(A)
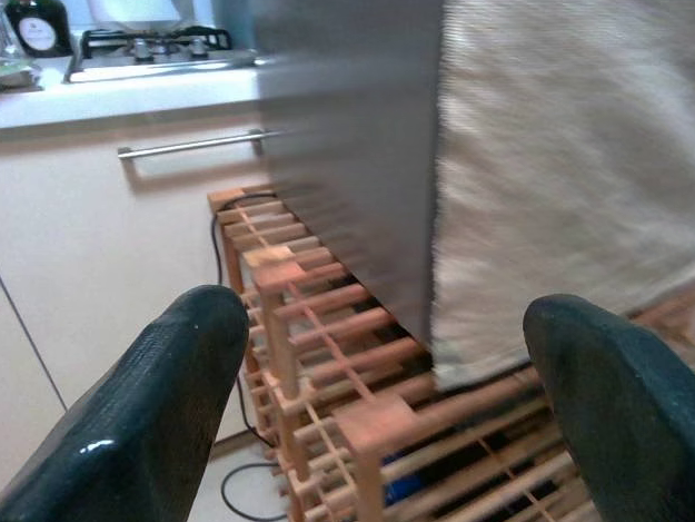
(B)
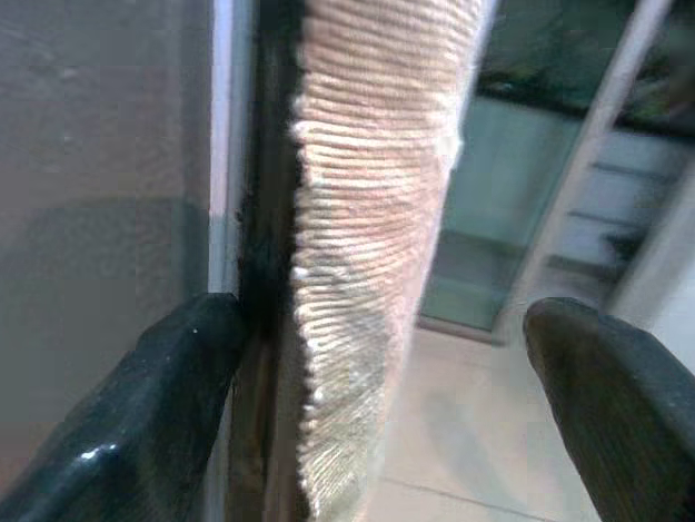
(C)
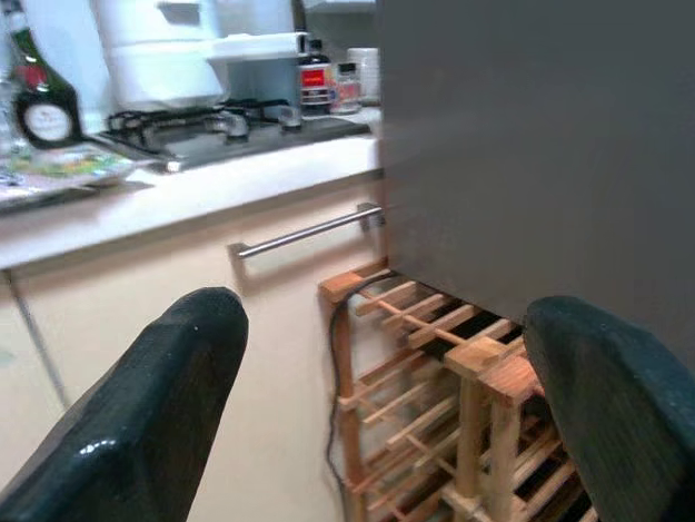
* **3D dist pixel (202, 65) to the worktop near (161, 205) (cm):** 47.9
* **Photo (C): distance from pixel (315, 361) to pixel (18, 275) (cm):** 36.4
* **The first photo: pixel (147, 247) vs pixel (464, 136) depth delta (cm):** 46.1
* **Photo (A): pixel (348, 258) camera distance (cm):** 46.7
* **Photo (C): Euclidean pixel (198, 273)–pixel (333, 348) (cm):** 21.8
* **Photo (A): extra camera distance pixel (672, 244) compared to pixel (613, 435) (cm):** 32.3
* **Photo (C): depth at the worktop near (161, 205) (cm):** 43.2
